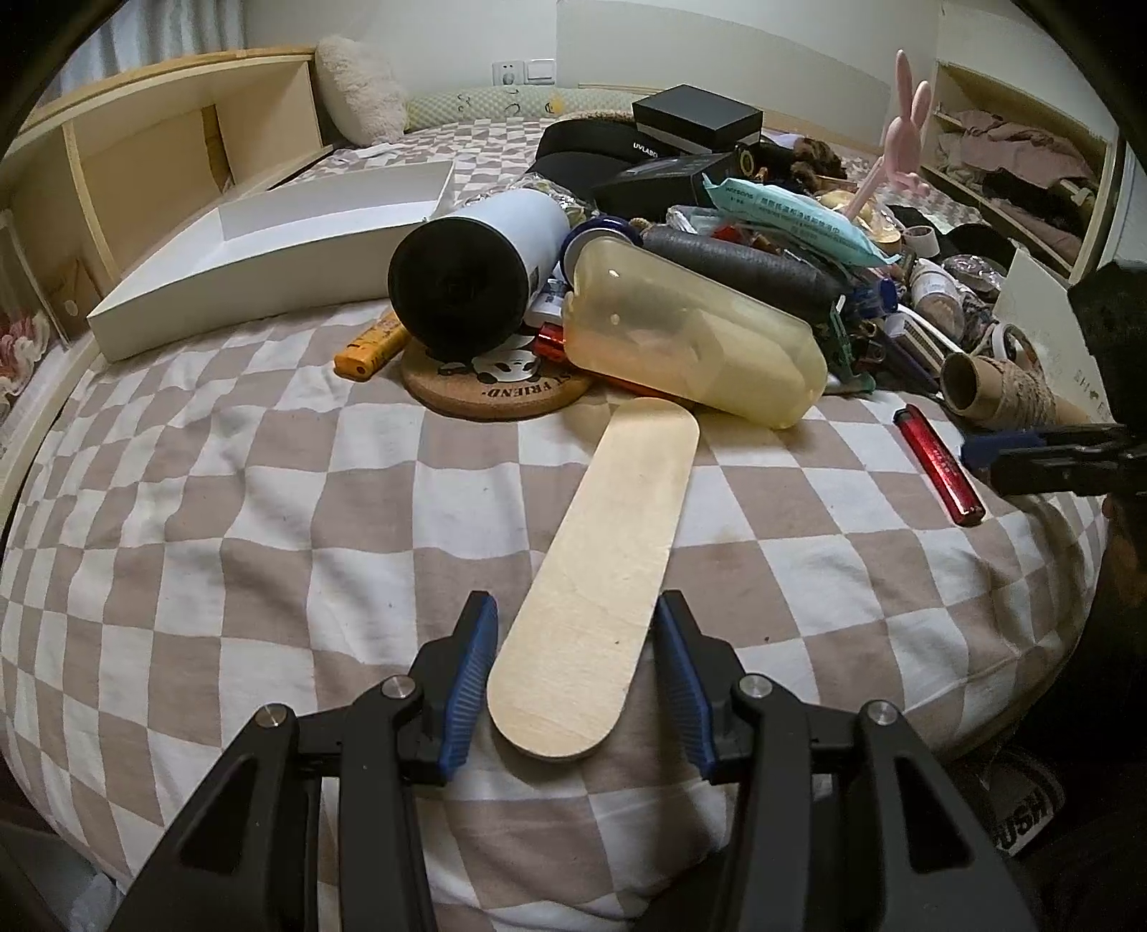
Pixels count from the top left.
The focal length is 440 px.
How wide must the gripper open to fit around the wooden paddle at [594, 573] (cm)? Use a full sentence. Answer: The wooden paddle at [594, 573] has a width of 3.3 cm.
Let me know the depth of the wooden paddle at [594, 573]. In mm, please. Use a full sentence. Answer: From where the picture was taken, the wooden paddle at [594, 573] is about 119 mm away.
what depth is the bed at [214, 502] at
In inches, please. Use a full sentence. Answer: Along the camera's viewing axis, the bed at [214, 502] is 5.3 in out.
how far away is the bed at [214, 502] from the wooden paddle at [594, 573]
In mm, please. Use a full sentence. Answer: The vector from the wooden paddle at [594, 573] to the bed at [214, 502] has a length of 152 mm.
